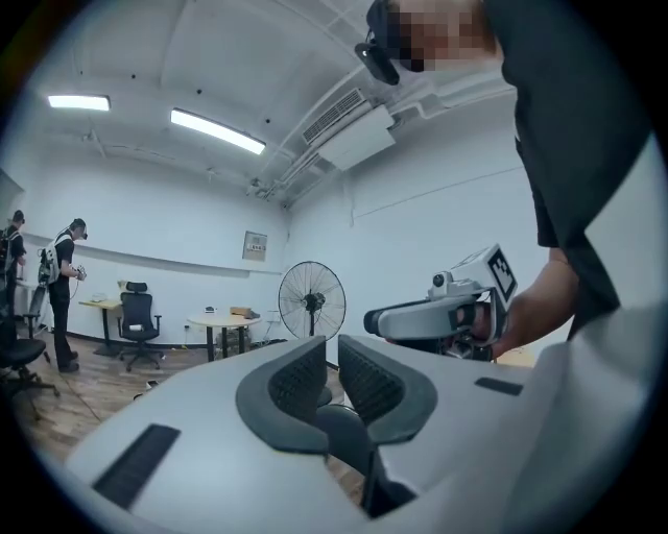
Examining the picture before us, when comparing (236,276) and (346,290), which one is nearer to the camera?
(346,290)

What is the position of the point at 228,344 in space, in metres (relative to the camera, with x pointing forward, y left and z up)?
(2.202, 1.753, -1.390)

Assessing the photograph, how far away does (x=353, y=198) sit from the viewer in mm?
2295

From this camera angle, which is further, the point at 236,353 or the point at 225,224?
the point at 225,224

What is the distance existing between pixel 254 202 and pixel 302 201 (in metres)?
1.060

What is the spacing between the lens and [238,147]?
6.730 feet

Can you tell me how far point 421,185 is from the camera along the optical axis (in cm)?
156.3

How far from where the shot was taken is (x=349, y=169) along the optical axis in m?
2.436

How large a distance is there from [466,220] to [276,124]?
109.47 inches

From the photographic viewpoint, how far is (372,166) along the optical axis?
6.887ft

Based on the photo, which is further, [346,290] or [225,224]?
[225,224]

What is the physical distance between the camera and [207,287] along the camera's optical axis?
2404 millimetres

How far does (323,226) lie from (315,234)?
0.706 feet

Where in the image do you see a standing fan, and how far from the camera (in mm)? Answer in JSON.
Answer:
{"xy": [311, 300], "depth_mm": 1527}

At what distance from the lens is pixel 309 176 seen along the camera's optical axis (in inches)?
116.09

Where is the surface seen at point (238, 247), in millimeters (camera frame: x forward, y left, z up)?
(2822, 1831, 298)

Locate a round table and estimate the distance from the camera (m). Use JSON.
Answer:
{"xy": [223, 321], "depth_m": 1.601}

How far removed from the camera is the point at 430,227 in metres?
1.460

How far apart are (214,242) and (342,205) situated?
2.401 meters
